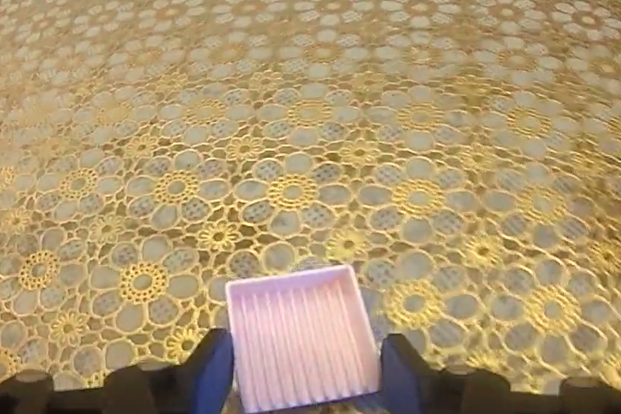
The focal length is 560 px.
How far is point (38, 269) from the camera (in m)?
0.211
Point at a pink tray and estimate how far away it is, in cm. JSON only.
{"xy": [299, 329], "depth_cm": 15.5}
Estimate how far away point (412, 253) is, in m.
0.200
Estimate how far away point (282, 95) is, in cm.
26.0
